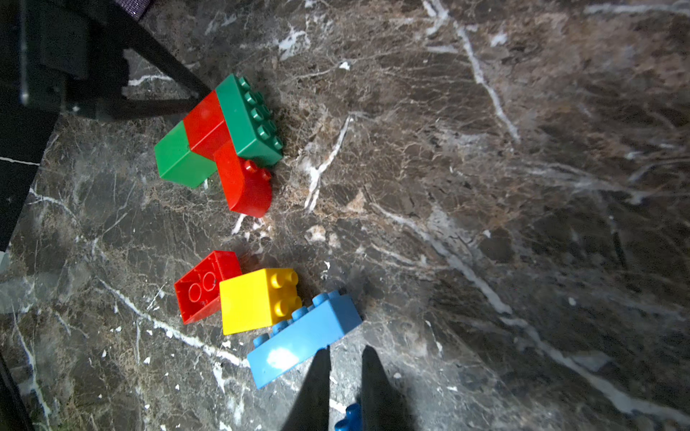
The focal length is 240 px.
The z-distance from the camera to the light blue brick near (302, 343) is 0.132 m.
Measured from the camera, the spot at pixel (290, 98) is 0.202 m away.
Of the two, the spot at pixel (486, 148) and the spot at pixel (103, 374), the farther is the spot at pixel (103, 374).
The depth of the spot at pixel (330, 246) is 0.169 m.
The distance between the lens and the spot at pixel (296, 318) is 0.138 m.
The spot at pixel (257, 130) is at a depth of 0.173 m.
